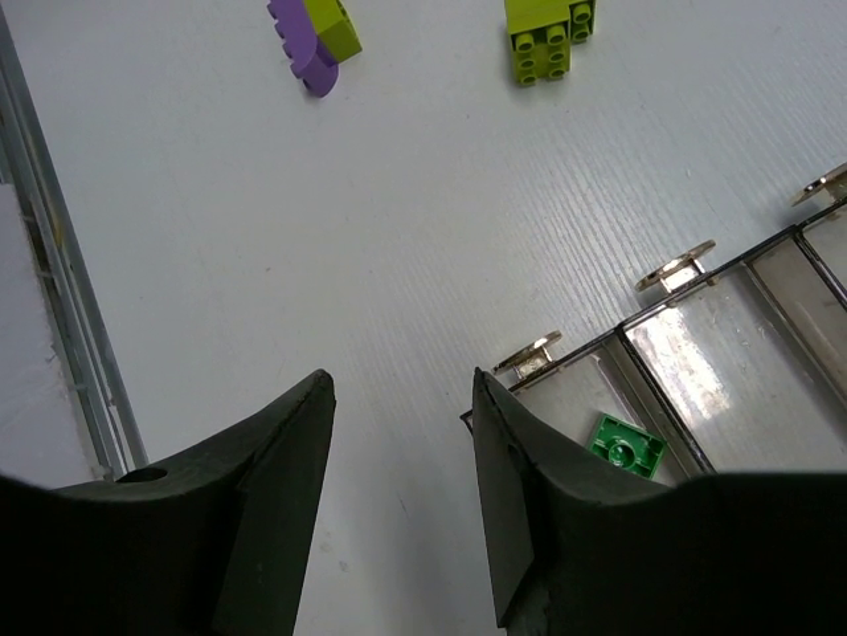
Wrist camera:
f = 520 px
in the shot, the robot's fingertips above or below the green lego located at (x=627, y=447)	above
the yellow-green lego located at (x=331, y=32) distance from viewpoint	31.5 cm
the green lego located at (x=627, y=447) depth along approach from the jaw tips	3.4 cm
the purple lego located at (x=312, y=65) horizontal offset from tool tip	6.3 cm left
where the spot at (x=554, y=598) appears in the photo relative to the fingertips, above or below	below
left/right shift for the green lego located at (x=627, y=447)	10.7 cm right
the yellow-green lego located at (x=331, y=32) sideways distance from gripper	5.2 cm left
